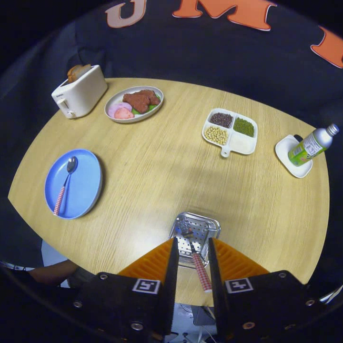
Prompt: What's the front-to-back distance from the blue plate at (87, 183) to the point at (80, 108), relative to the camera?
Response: ~3.1 in

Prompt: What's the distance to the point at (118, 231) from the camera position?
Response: ~12.6 in

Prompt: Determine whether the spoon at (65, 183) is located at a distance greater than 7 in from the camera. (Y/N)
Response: Y

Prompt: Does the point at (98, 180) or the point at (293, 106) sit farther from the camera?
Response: the point at (293, 106)

